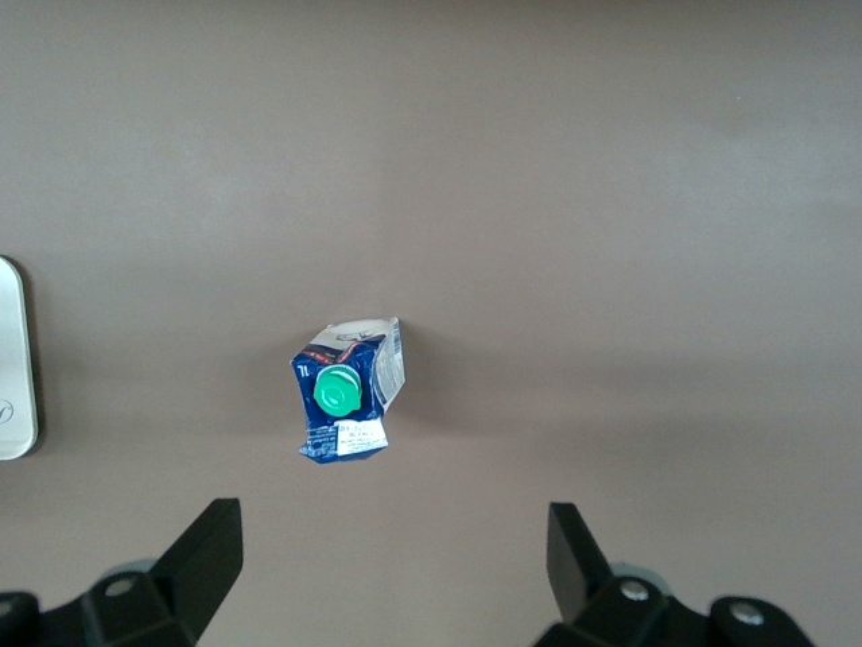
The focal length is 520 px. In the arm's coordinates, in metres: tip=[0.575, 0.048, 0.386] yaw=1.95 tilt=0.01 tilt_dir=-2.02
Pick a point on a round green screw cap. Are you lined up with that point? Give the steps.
Round green screw cap: pixel (340, 384)
Where the gripper would land: (423, 342)
Error right in the picture ~ -0.055 m
Error up in the picture ~ -0.003 m
Picture right, in the arm's axes = (cos(yaw), sin(yaw)) = (cos(1.95), sin(1.95)) = (-0.370, 0.929)
Picture up, in the arm's axes = (-sin(yaw), cos(yaw)) = (-0.929, -0.370)
Move = error right * picture right + error up * picture up = -0.055 * (-0.370, 0.929) + (-0.003) * (-0.929, -0.370) = (0.023, -0.050) m
Target = tip + move = (0.575, 0.048) + (0.023, -0.050) = (0.598, -0.002) m
Distance to move = sqrt(0.023**2 + (-0.050)**2) = 0.055 m
Lined up (within 0.02 m)? 0.055 >= 0.02, so no
